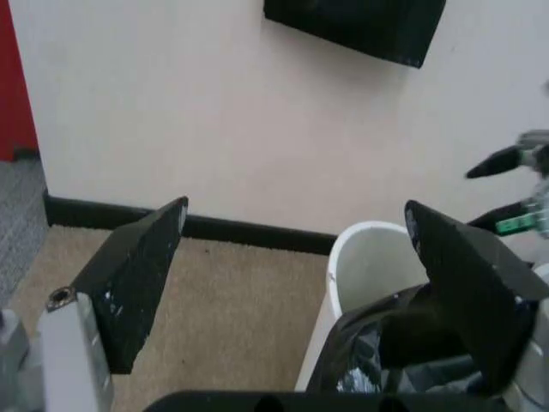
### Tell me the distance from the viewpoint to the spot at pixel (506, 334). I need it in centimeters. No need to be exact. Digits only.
8

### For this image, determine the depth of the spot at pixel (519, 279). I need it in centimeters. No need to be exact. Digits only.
8

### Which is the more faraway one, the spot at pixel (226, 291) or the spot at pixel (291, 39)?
spot at pixel (226, 291)

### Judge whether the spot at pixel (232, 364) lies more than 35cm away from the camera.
yes

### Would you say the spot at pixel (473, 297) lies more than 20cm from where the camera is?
no

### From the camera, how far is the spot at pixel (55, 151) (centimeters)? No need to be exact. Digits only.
55

